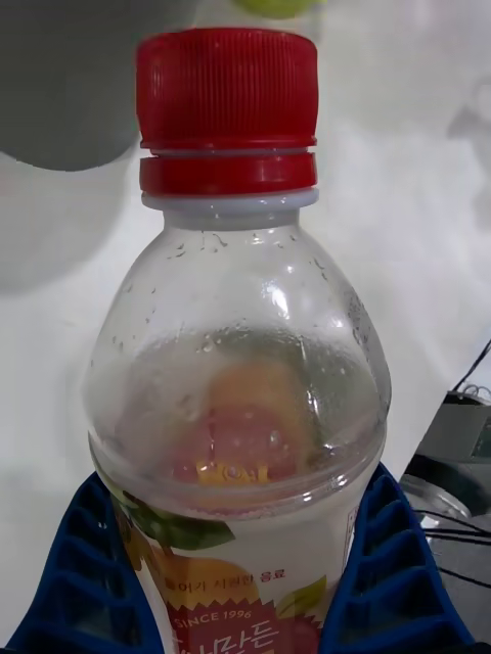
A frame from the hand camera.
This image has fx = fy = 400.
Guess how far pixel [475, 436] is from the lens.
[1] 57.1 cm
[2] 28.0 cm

[1] 57.1 cm

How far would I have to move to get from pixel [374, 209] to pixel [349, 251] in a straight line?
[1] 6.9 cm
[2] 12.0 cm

[1] 6.9 cm

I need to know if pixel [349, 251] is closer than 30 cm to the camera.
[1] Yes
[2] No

[2] No

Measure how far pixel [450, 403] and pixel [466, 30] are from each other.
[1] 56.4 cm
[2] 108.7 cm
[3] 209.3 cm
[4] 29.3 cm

[1] 56.4 cm

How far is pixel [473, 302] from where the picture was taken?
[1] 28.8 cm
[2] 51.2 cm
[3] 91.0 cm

[2] 51.2 cm

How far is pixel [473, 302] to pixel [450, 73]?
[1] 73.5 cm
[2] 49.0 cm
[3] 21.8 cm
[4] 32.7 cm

[4] 32.7 cm

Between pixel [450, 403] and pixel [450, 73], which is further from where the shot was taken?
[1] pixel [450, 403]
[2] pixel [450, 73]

[1] pixel [450, 403]

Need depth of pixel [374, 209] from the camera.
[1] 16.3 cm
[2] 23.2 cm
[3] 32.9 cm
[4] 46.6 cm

[4] 46.6 cm

